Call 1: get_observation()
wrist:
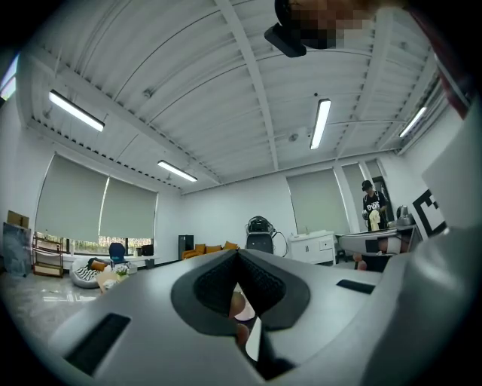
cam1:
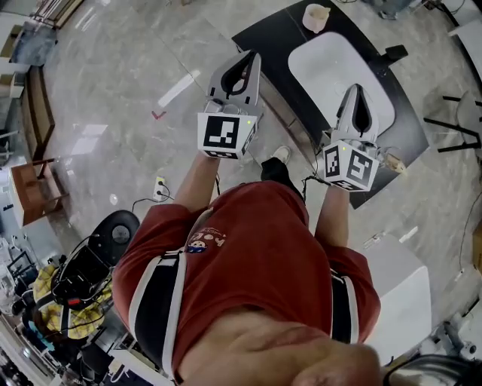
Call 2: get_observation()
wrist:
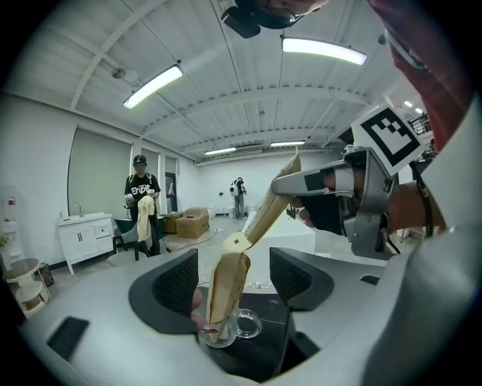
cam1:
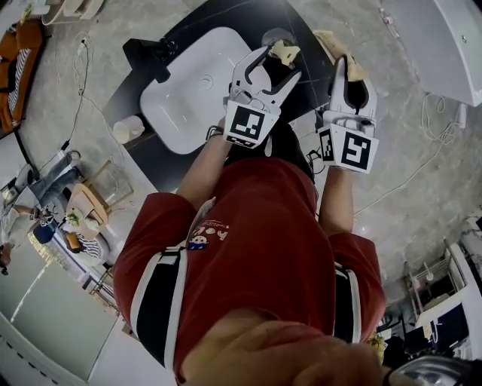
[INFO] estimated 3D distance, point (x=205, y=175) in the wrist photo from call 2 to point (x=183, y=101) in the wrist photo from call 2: 3.40 m
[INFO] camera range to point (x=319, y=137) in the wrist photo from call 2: 3.21 m
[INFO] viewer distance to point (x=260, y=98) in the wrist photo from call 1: 1.16 m
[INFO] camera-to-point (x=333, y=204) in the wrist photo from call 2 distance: 0.12 m
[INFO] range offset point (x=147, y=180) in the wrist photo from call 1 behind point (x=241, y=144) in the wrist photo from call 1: 0.73 m
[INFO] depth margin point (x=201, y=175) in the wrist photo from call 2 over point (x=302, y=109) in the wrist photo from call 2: 2.90 m
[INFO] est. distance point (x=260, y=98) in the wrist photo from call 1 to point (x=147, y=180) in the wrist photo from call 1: 3.69 m
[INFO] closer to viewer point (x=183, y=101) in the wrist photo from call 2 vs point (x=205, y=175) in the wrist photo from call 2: point (x=183, y=101) in the wrist photo from call 2
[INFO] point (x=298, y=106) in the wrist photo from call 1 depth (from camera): 1.42 m
